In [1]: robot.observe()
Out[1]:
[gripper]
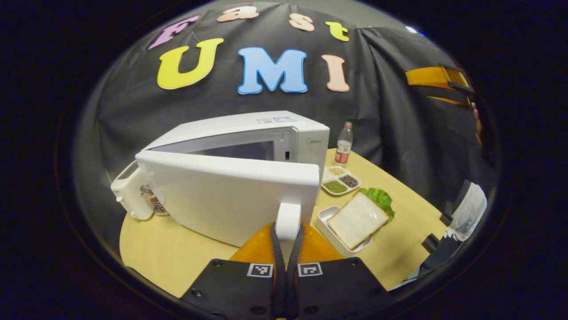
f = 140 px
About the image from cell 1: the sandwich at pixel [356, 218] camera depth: 25.8 centimetres
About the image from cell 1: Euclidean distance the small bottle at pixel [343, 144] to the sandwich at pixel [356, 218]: 37.6 centimetres
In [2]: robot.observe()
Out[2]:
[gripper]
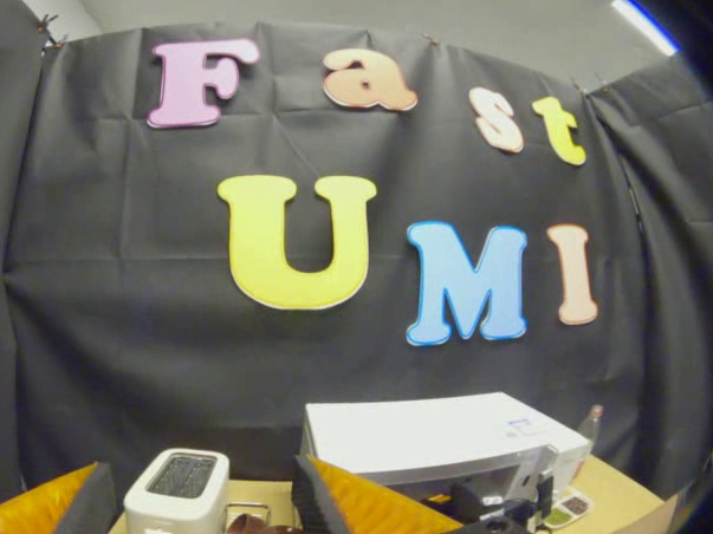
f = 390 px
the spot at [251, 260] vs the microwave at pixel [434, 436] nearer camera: the microwave at pixel [434, 436]
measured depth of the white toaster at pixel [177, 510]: 36.0 centimetres
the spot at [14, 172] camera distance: 57.7 centimetres
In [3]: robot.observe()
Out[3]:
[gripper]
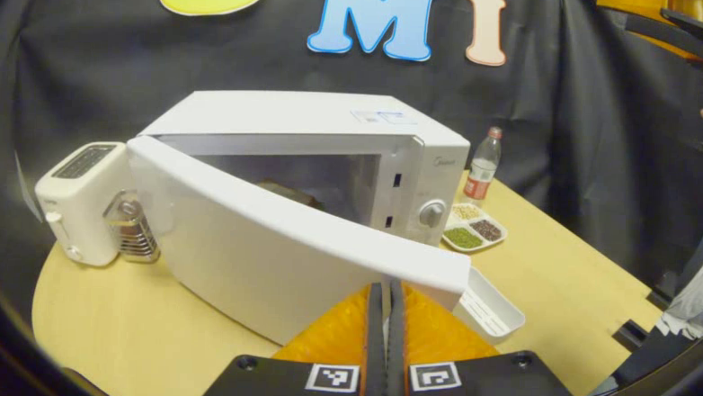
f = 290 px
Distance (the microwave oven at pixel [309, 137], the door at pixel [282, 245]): 19.4 centimetres
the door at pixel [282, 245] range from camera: 17.2 centimetres
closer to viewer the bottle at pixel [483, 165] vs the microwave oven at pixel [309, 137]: the microwave oven
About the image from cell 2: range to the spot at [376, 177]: 89.8 centimetres
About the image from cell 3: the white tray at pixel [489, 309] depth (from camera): 39.2 centimetres
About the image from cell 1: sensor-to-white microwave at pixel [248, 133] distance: 27.5 centimetres
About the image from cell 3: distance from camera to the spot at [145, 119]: 54.8 centimetres
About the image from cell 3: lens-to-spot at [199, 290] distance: 32.9 centimetres
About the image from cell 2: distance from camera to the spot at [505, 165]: 100.6 centimetres
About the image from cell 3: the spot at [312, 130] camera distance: 33.5 centimetres
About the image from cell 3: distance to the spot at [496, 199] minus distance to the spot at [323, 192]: 12.9 centimetres
